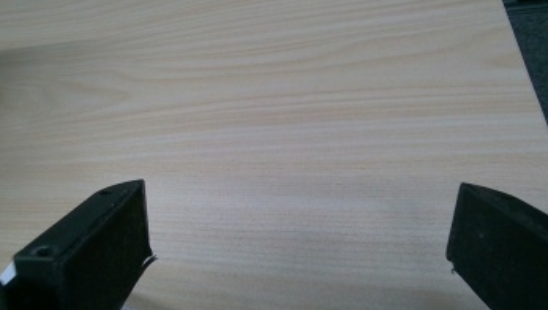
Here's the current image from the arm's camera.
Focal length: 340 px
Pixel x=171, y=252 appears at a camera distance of 146 millimeters.
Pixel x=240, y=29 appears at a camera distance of 232 millimeters.
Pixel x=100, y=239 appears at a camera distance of 66 millimeters.
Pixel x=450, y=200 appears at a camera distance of 134 millimeters.
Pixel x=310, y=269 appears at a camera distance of 130 millimeters.
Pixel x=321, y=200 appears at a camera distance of 146 millimeters.
